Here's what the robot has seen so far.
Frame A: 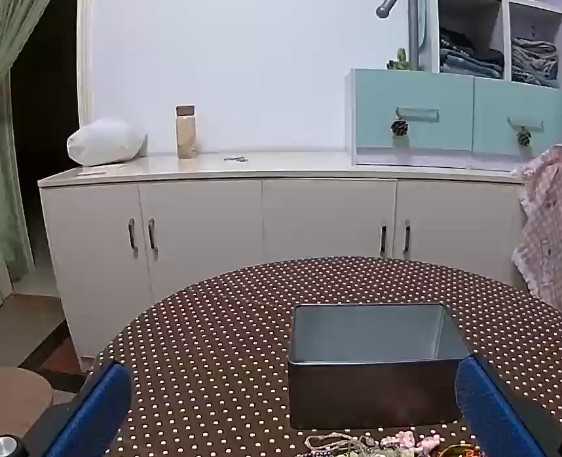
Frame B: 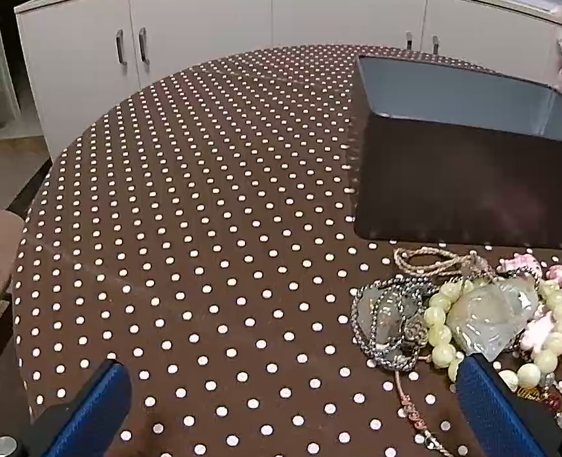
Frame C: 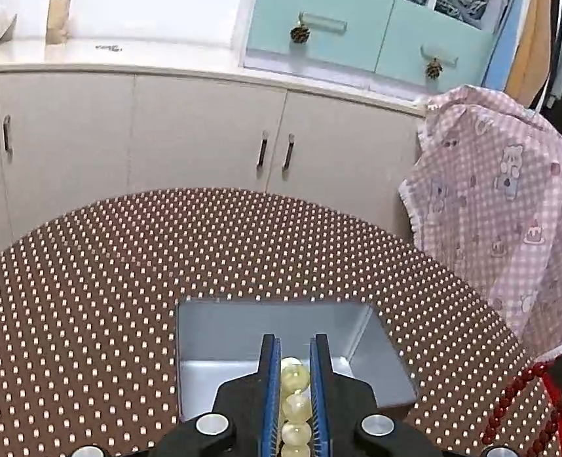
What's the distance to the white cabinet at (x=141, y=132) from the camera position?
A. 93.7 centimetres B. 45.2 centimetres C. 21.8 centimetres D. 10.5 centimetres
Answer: A
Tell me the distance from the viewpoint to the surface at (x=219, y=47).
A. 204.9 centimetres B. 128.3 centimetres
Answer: B
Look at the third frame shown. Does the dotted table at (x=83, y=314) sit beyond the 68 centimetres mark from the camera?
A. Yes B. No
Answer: B
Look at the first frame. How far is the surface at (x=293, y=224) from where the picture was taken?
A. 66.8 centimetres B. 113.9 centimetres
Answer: B
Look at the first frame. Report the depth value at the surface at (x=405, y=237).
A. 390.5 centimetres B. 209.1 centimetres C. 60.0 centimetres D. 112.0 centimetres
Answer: D
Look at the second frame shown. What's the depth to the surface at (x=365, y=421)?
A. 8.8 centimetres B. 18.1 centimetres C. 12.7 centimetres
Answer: C
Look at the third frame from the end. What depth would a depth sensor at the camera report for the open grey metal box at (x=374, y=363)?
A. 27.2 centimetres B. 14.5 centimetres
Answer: A
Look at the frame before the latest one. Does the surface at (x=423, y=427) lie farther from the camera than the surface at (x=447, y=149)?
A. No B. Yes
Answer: A
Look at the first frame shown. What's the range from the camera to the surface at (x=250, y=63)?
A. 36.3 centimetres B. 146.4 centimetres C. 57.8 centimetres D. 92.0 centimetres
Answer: B
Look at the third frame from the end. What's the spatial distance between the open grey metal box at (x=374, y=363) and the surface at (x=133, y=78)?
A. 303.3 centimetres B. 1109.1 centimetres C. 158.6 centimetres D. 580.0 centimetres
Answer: C
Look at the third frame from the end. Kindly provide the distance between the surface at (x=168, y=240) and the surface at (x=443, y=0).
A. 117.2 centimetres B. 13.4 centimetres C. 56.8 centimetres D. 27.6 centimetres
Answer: A
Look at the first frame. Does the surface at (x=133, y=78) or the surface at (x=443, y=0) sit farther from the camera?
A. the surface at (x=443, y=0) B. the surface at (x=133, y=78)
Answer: B
